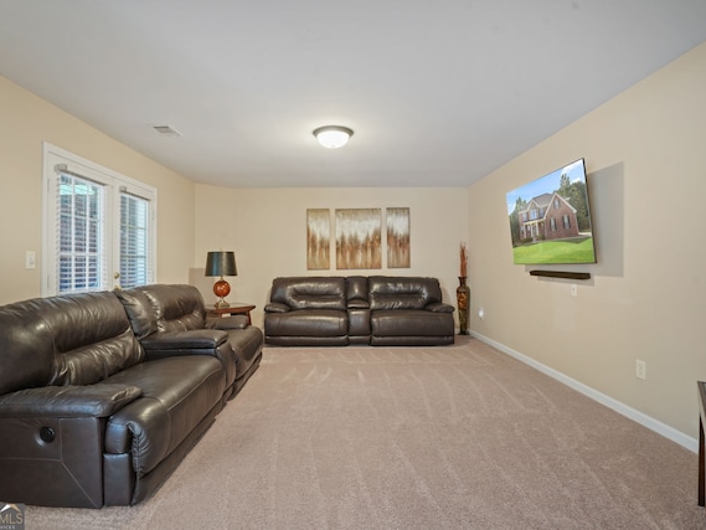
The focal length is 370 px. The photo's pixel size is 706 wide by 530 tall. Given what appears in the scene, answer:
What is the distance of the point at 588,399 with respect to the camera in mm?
3113

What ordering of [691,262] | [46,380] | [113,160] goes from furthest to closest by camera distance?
[113,160], [691,262], [46,380]

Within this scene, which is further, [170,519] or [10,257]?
[10,257]

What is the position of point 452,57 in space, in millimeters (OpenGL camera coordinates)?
(602, 1262, -2249)

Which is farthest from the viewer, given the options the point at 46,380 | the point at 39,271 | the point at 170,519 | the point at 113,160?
the point at 113,160

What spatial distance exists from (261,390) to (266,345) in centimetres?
188

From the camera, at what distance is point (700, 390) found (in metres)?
1.80

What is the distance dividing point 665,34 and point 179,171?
16.4 ft

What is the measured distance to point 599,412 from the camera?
9.29 feet

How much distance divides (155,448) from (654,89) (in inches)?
145

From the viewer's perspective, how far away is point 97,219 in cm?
341

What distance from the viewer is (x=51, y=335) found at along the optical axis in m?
2.02

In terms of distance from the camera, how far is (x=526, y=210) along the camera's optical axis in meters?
3.85

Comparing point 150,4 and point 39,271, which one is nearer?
point 150,4

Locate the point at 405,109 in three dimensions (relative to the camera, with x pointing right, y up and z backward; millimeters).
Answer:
(423, 1270, -3010)

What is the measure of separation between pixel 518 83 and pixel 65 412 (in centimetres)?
326

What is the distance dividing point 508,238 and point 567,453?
2916mm

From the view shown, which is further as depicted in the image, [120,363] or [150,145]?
[150,145]

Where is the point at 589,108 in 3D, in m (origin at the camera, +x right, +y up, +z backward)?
(1.92, 1.27, -3.03)

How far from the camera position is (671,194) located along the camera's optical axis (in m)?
2.40

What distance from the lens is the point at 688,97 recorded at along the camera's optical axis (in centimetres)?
229

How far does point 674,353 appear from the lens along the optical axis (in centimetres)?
241

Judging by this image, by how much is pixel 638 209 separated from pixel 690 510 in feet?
6.05
